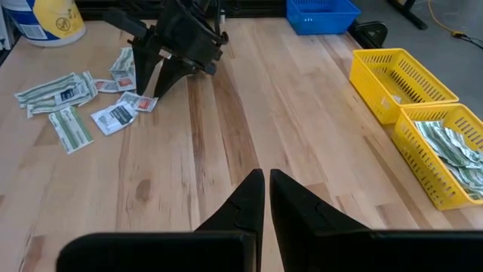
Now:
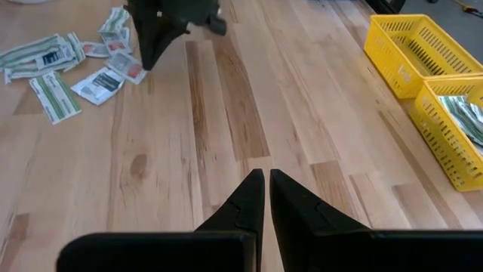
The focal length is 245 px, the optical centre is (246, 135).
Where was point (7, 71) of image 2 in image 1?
[29, 107]
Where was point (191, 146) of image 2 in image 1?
[191, 171]
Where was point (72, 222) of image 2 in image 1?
hidden
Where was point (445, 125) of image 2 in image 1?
[422, 148]
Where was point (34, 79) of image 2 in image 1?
[52, 114]
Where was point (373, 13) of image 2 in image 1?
[358, 46]
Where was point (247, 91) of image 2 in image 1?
[242, 120]
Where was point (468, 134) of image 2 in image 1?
[442, 156]
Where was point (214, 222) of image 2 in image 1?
on the gripper
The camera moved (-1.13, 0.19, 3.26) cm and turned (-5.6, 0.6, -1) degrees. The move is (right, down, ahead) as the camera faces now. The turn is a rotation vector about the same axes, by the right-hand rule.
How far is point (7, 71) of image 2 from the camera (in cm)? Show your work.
Match in image 1: (29, 107)
Lens distortion: small
With the camera's turn undone = (29, 107) rotated by (5.6, -0.6, 1) degrees = (21, 78)
Shift in x = 21 − 7 = 14 px
Pixels from centre = 21 − 246 = -225 px
Depth = (focal length × move right − pixels from centre × move ahead) ÷ shift = (245 × (-1.13) − (-225) × 3.26) ÷ 14 = (-276.85 − (-733.5)) ÷ 14 = 456.65 ÷ 14 = 32.6 cm
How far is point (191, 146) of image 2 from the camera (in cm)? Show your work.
Match in image 1: (191, 171)
Lens distortion: small
With the camera's turn undone = (191, 171) rotated by (5.6, -0.6, 1) degrees = (188, 146)
Shift in x = 188 − 191 = -3 px, too small to triangulate
Depth by eye ≈ 29.4 cm
